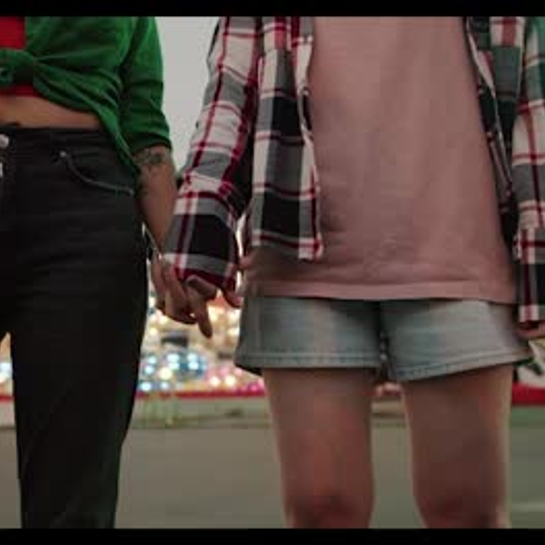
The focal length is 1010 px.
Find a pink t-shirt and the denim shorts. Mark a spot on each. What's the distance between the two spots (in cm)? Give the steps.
Pink t-shirt: at (397, 170), depth ≈ 137.8 cm
Denim shorts: at (378, 335), depth ≈ 138.1 cm
Gap across the image ≈ 22.7 cm
Depth gap = 138.1 - 137.8 = 0.3 cm
Straight-line distance = √(gap across the image² + depth gap²) = √(22.7² + 0.3²) = 22.7 cm
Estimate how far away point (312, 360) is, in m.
1.340
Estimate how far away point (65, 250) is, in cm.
131.3
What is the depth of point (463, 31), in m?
1.415
